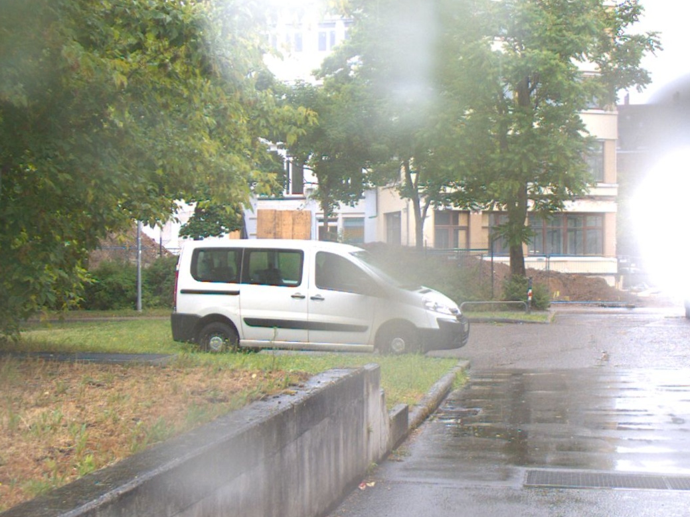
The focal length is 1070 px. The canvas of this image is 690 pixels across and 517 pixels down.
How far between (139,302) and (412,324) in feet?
56.7

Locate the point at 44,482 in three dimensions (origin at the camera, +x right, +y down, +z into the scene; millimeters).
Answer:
(-1036, 735, 3714)

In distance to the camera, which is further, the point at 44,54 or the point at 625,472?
the point at 625,472

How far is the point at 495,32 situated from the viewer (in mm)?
32830

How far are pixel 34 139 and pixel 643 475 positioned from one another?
512 centimetres

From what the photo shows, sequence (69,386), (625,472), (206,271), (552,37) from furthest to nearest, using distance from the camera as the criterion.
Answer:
(552,37) → (206,271) → (625,472) → (69,386)

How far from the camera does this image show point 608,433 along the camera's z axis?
33.6 feet

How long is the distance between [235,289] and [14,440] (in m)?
12.8

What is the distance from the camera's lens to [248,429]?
5.13m

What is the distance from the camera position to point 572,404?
39.9ft

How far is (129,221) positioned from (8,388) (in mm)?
2723

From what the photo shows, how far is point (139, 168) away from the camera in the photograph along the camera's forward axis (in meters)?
8.69

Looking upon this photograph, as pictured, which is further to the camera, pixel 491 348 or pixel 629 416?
pixel 491 348

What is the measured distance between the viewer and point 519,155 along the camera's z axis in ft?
103

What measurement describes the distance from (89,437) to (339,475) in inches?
103

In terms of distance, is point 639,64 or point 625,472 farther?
point 639,64

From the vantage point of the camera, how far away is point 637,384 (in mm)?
13715

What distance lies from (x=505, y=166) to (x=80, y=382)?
84.2 feet

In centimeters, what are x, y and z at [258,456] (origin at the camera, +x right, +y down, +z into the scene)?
(-42, 91, 521)

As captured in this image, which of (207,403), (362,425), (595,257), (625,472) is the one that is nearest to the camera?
(207,403)

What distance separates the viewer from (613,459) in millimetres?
8771

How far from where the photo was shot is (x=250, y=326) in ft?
56.6

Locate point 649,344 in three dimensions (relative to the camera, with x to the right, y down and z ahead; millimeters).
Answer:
(5447, 1472, 19061)
